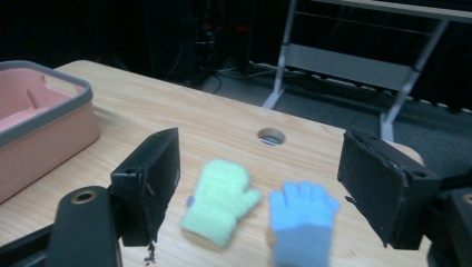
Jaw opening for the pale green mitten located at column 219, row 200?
7.1 centimeters.
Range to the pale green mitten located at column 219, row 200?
29.3 centimeters.
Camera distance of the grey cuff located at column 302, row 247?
25.6 centimeters.
